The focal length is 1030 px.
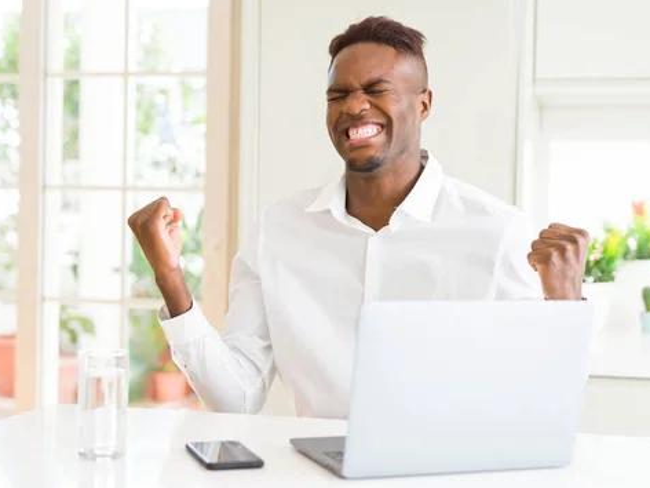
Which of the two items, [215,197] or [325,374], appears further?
[215,197]

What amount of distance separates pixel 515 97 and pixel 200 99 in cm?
126

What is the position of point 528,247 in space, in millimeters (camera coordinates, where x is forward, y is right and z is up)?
(2176, 429, -7)

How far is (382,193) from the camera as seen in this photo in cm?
224

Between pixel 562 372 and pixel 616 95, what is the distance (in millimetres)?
1853

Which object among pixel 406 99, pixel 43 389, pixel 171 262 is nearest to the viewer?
pixel 171 262

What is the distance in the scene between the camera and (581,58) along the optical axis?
2.90 m

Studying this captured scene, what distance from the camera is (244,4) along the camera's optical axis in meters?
3.06

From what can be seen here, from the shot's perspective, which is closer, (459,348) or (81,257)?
(459,348)

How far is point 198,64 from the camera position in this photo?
4.45 metres

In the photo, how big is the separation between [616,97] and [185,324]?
5.57 feet

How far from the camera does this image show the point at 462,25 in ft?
9.57

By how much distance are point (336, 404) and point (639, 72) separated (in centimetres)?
141

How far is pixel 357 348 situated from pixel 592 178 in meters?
2.29

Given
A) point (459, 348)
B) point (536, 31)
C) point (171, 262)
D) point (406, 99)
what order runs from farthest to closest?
point (536, 31), point (406, 99), point (171, 262), point (459, 348)

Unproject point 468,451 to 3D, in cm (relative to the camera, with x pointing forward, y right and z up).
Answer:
(130, 18, -26)

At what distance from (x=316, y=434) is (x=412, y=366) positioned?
30cm

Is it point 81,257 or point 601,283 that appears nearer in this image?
point 601,283

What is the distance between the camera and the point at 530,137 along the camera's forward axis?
309cm

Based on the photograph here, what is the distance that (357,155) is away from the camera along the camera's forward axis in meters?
2.16

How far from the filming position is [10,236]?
3.66m

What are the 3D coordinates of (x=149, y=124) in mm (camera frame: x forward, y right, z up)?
(3507, -596, 404)

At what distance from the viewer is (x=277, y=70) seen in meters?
3.05
